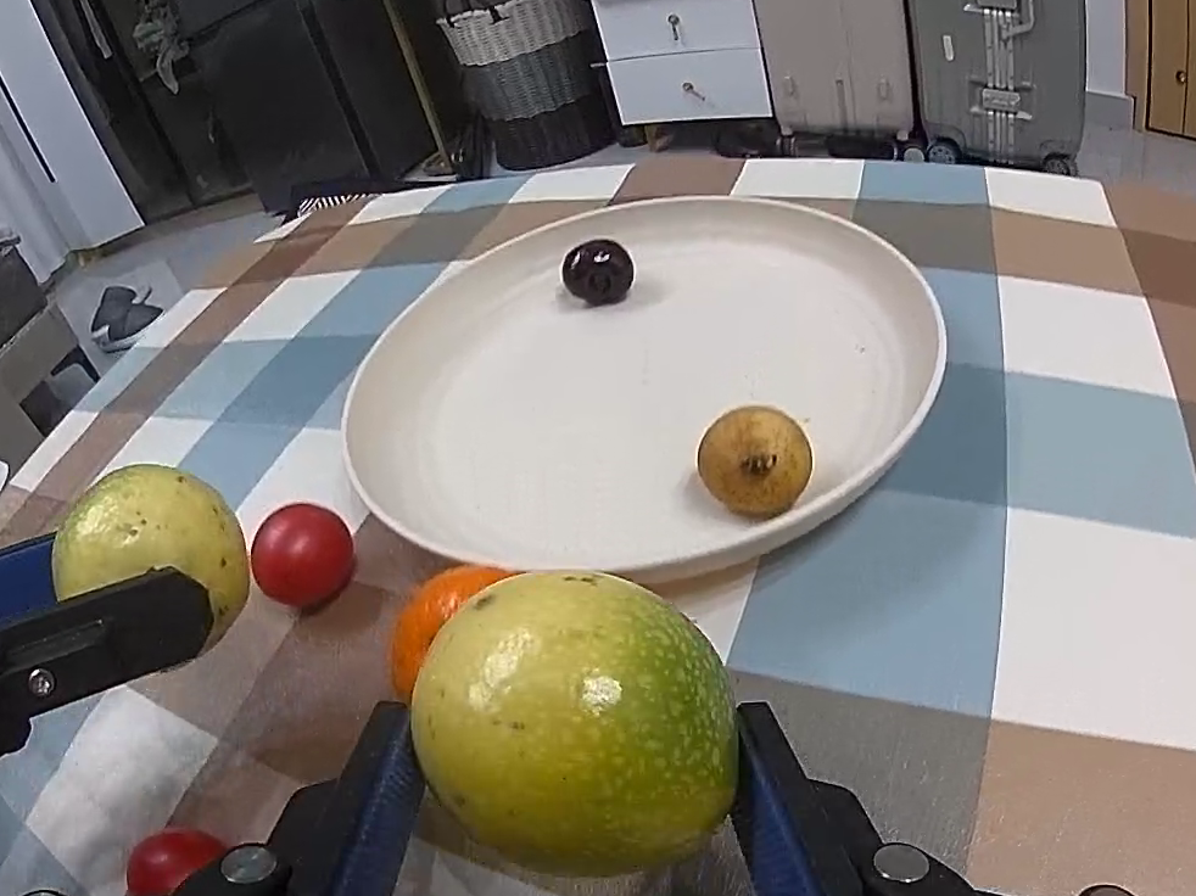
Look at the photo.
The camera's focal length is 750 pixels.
**Judging by depth from the camera, is the green-yellow fruit at column 573, row 710 farther or closer than the red fruit at column 302, row 550?**
Closer.

**in the image, relative to the cream plate at column 519, row 425, is the red fruit at column 302, row 550 left or right?**
Left.

**Toward which side of the frame must the red fruit at column 302, row 550 be moved to get to the green-yellow fruit at column 573, row 710? Say left or right.**
Right.

**Is the green-yellow fruit at column 573, row 710 narrower than 2 cm or not?**
Nope.

**With respect to the camera, is the cream plate at column 519, row 425 moved farther or closer when it's brought to the green-yellow fruit at column 573, row 710?**
Closer.

